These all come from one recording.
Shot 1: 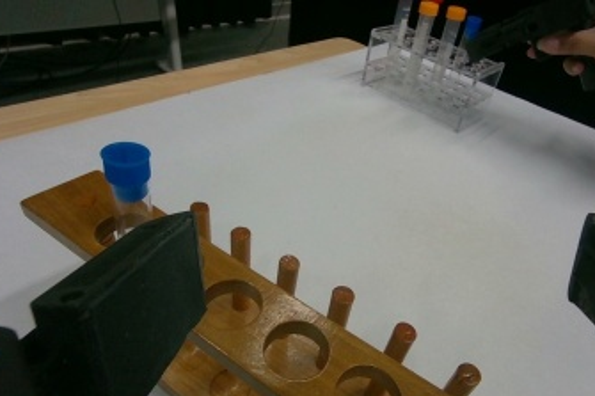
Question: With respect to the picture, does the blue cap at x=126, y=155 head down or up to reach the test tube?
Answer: Up.

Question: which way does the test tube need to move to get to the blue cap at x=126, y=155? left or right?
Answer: Left.

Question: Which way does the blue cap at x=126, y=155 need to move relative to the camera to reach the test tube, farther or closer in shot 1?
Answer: Farther.

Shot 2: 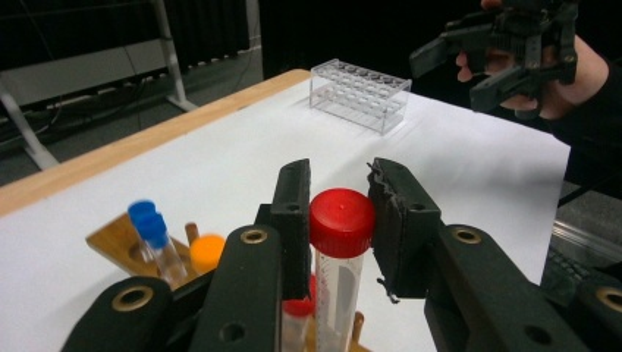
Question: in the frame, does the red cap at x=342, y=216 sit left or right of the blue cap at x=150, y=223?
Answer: Right.

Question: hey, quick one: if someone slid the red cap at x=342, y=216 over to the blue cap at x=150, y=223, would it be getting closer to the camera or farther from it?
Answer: Farther.

